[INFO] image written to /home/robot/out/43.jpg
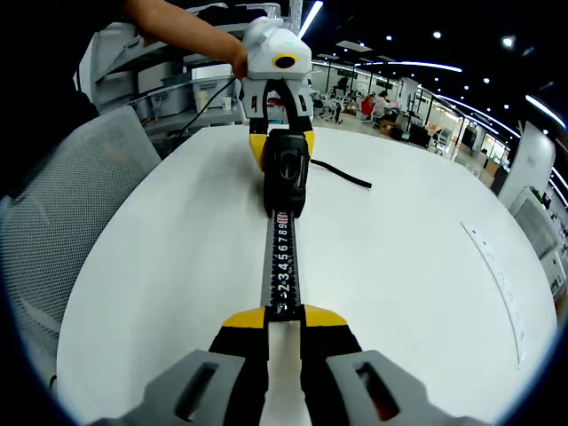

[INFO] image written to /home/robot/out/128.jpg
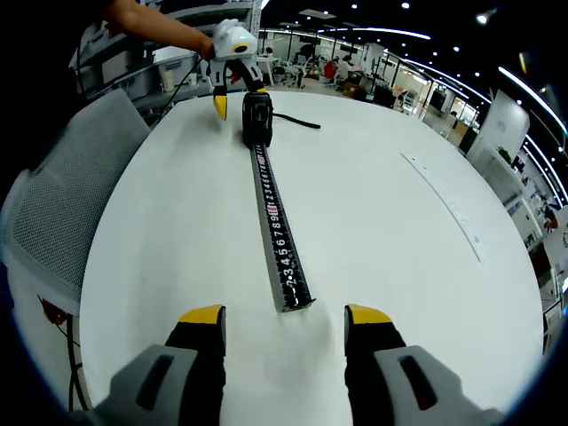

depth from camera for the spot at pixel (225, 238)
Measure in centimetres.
18.0

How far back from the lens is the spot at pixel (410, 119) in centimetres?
66.6

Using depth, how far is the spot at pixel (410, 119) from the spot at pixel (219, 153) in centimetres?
88.4

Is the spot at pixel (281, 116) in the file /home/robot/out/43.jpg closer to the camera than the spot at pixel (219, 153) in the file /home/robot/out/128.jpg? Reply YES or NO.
NO

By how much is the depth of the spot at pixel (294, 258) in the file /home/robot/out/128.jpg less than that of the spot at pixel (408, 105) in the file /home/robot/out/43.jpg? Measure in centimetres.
370.1

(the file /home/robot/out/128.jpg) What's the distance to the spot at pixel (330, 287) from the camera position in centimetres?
15.9

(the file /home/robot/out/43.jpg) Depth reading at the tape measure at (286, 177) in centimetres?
18.6

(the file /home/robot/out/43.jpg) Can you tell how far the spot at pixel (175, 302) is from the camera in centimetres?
12.4

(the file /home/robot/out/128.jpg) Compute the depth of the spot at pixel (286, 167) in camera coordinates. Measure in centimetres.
26.1

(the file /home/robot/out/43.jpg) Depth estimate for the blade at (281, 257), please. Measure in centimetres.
15.7

